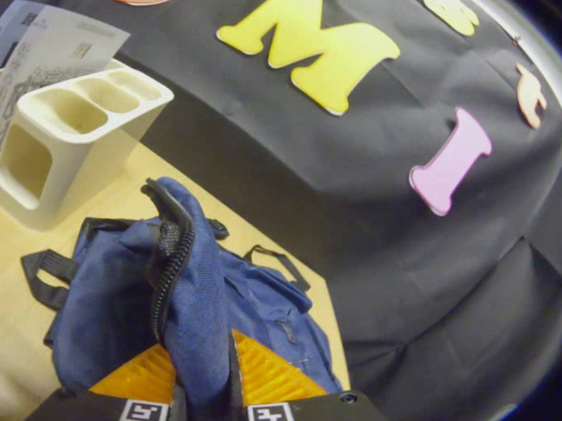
Input: Which is further into the scene, pixel (165, 99) or the white bookshelf at pixel (71, 152)?
Output: pixel (165, 99)
Input: For pixel (320, 401) and pixel (346, 252), which is farther from the camera?
Output: pixel (346, 252)
Input: How far would I have to move to get from the white bookshelf at pixel (71, 152) to pixel (198, 366) in a straight line? (in mm) Number only.
Output: 231
